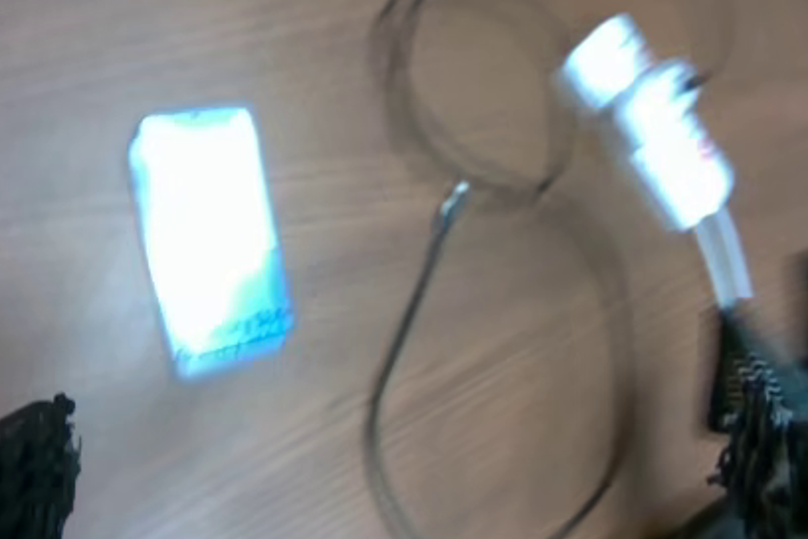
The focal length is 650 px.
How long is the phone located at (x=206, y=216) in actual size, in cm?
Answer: The overall length of the phone located at (x=206, y=216) works out to 16.4 cm.
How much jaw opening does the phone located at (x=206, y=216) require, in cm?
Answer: The phone located at (x=206, y=216) measures 8.4 cm across.
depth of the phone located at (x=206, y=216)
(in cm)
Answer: The estimated depth of the phone located at (x=206, y=216) from the camera is 41.6 cm.
